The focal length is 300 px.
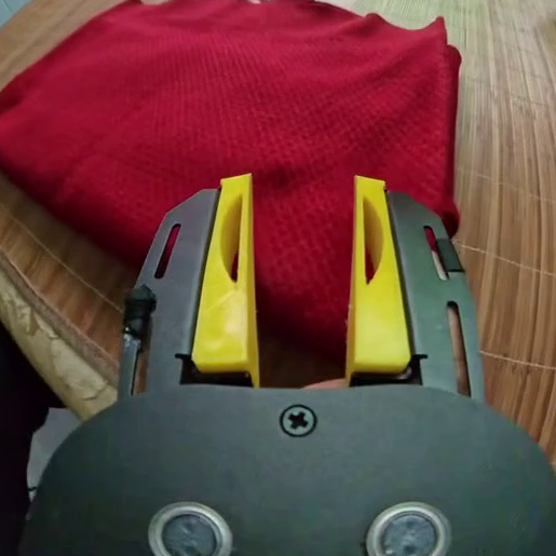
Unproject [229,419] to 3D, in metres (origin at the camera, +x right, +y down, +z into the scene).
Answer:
(-0.009, 0.027, 0.055)

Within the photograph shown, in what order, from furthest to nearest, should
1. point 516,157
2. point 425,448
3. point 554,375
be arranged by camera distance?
point 516,157 > point 554,375 > point 425,448

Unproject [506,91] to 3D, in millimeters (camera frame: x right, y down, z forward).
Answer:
(275, -205, 246)

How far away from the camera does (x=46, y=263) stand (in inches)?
10.43

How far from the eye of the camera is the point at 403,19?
0.967 ft

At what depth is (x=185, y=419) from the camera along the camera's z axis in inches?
2.17

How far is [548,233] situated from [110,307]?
0.39m

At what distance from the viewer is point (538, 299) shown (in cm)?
19.5

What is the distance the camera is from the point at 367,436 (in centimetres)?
5.1

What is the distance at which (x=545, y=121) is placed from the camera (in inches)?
8.97

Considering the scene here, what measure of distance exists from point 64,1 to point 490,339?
122.1 centimetres

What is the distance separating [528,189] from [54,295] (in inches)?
18.20

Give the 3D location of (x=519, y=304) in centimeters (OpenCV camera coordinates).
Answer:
(18.9, 3.3, 19.7)

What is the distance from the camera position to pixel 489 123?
0.24 meters

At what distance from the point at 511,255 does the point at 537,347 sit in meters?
0.08

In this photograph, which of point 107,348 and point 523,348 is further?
point 107,348

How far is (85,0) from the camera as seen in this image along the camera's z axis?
48.8cm

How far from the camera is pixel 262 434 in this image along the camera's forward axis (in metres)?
0.05

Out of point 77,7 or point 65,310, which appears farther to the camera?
point 77,7

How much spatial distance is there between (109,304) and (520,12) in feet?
2.40

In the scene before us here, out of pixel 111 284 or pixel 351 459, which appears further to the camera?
pixel 111 284

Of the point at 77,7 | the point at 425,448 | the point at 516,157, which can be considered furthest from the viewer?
the point at 77,7

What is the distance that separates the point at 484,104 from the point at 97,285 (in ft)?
1.43
